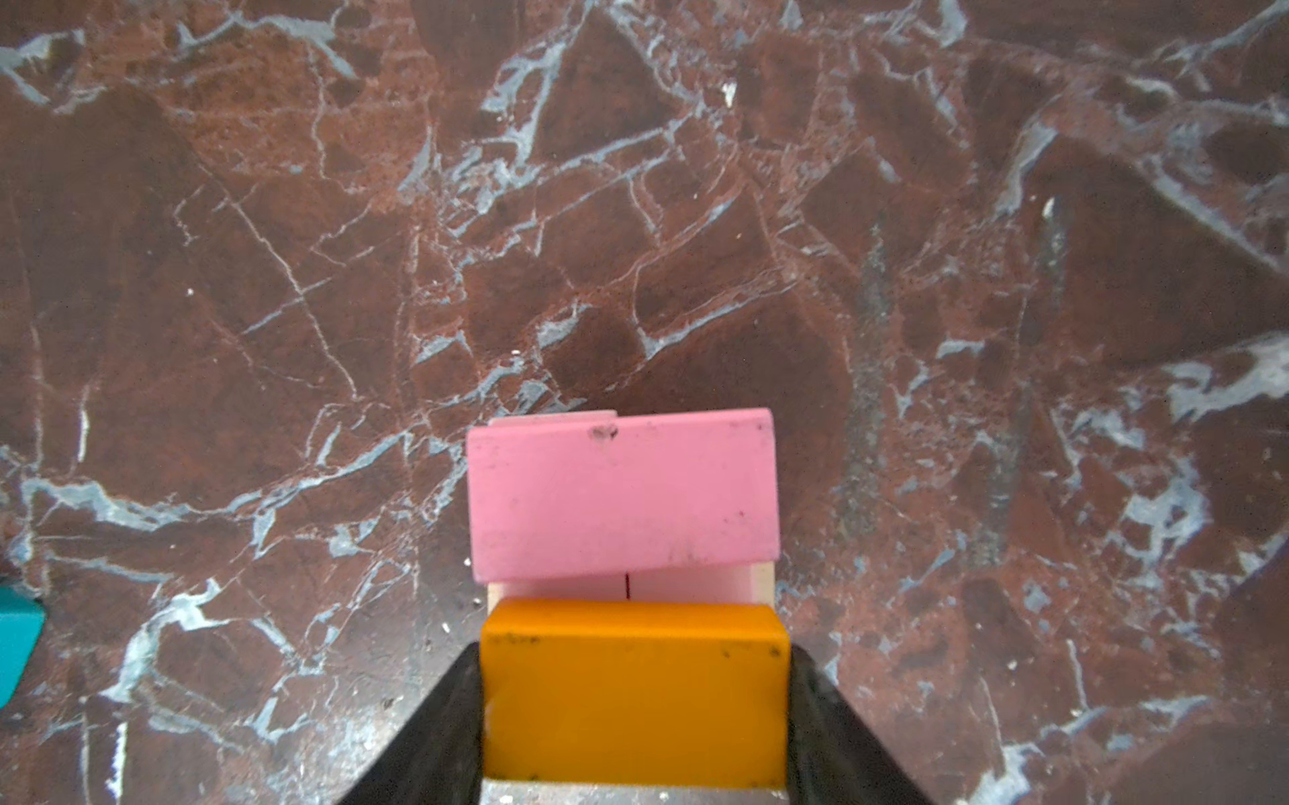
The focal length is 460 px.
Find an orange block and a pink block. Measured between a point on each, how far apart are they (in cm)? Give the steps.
Orange block: at (628, 691), depth ≈ 8.6 cm
Pink block: at (597, 496), depth ≈ 8.9 cm
Difference in the image plane ≈ 3.5 cm
Depth difference = 8.9 - 8.6 = 0.3 cm
Straight-line distance = sqrt(difference in the image plane^2 + depth difference^2) = sqrt(3.5^2 + 0.3^2) = 3.5 cm
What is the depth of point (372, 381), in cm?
13.2
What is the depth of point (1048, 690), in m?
0.14
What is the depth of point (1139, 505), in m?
0.14
